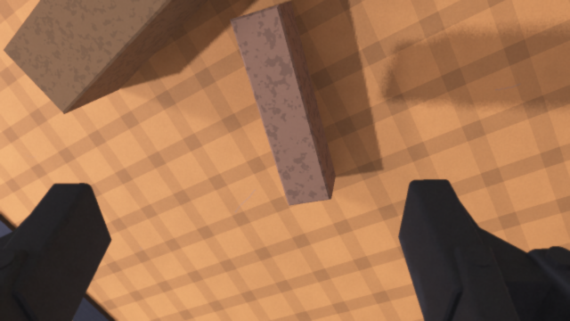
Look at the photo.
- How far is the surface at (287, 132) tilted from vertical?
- 90°
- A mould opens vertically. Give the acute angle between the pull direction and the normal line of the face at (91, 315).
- 0°
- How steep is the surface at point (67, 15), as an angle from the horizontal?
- 0°
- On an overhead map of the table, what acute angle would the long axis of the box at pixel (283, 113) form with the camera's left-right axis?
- 74°
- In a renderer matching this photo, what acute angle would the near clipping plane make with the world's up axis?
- 63°
